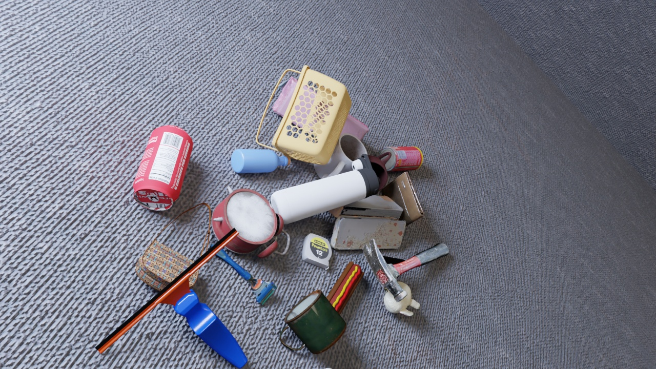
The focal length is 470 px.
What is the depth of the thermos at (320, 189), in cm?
97.3
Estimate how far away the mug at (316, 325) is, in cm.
83.8
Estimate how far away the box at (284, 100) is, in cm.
115.8
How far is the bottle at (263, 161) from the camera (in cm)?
97.6
